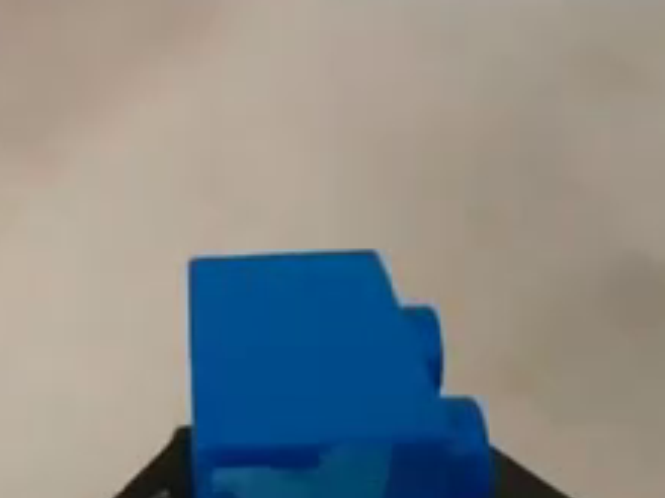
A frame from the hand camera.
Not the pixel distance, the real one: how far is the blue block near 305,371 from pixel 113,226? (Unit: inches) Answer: 5.8in
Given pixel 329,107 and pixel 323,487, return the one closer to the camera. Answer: Pixel 323,487
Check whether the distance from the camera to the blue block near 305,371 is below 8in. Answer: Yep
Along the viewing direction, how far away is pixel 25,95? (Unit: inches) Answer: 8.5in
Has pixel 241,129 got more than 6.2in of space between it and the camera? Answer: Yep
